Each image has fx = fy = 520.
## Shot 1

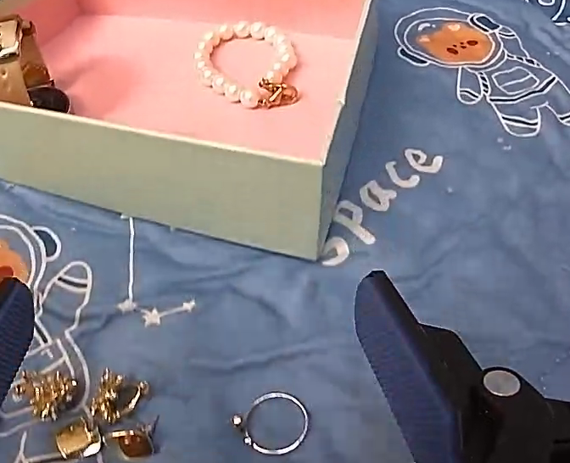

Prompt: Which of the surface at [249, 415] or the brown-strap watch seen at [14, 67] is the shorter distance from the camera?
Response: the surface at [249, 415]

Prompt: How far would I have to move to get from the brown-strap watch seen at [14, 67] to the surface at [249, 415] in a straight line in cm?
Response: 16.6 centimeters

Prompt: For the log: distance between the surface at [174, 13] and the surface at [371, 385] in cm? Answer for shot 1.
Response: 23.7 centimeters

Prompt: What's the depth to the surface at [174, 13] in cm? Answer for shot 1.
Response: 28.4 centimeters

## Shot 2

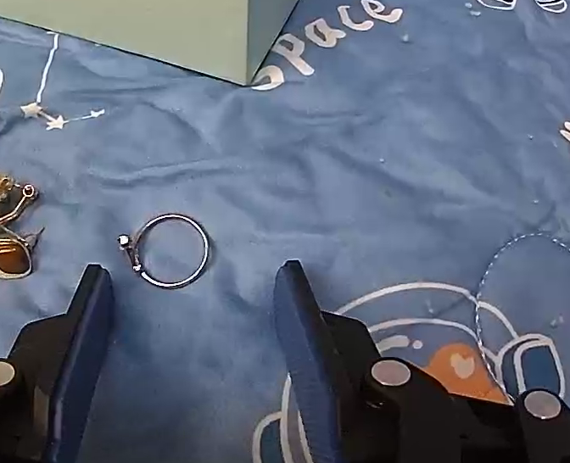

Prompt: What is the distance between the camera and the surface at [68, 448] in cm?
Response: 7.1 centimeters

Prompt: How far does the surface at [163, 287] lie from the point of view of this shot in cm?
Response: 12.2 centimeters

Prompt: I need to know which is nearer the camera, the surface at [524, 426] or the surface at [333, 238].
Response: the surface at [524, 426]

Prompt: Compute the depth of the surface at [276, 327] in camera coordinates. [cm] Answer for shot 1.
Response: 16.7 centimeters

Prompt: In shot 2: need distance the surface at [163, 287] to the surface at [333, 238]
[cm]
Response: 4.4 centimeters

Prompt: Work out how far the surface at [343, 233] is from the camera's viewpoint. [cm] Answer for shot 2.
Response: 13.5 centimeters

